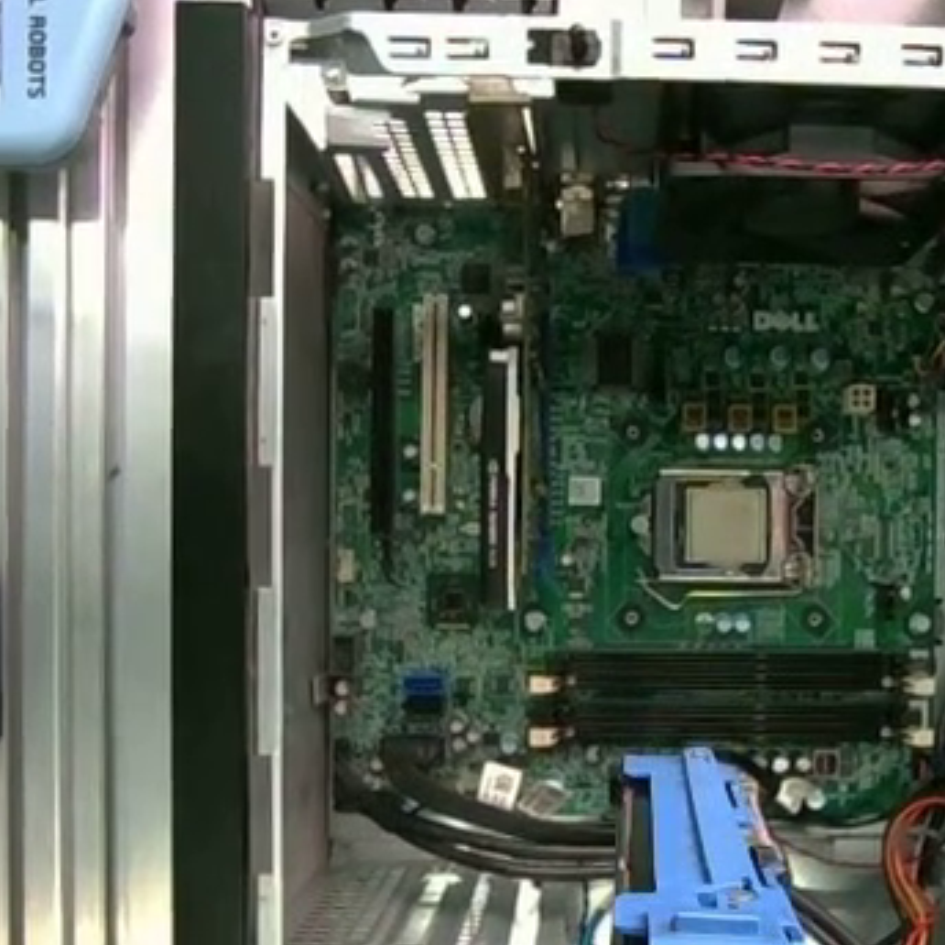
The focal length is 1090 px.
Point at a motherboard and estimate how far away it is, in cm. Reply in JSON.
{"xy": [633, 490], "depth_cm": 44.0}
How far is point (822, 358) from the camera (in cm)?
43.4
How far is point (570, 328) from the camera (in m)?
0.438
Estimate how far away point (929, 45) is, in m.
0.285
